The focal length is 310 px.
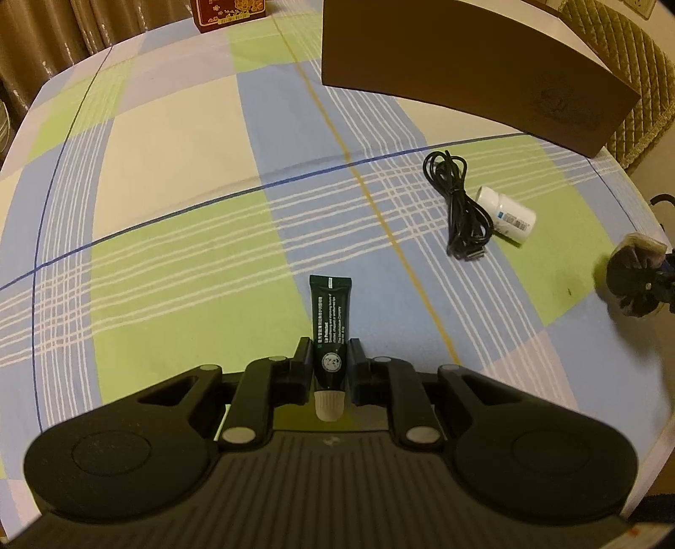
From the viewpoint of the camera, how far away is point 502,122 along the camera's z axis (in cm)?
27.2

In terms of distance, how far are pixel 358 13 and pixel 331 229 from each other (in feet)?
0.615

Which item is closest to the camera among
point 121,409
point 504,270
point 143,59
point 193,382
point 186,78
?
point 121,409

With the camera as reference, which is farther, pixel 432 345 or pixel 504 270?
pixel 504 270

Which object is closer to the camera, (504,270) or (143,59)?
(504,270)

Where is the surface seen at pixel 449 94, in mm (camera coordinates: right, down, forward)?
(113, -172, 259)

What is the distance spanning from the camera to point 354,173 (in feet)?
0.751

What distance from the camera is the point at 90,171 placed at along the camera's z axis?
0.221 m

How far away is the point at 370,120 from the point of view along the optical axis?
0.257 m

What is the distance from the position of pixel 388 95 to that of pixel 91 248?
0.986 feet

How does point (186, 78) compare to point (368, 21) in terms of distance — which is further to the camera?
point (186, 78)

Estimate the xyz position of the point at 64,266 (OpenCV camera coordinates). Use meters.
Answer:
(-0.214, -0.004, 0.182)

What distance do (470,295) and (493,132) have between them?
0.187 m

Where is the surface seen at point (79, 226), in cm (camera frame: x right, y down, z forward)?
(-21.2, -3.7, 19.7)

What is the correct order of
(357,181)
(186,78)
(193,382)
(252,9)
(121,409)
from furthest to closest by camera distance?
(252,9) → (186,78) → (357,181) → (193,382) → (121,409)

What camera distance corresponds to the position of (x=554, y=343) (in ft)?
0.579

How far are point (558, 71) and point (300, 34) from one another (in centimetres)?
31.7

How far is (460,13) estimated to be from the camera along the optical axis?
17.6 cm

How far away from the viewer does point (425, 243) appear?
0.677 ft

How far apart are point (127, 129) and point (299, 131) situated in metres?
0.183

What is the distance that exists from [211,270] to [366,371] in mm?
129

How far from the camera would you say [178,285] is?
18.4 centimetres

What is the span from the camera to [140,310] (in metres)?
0.175
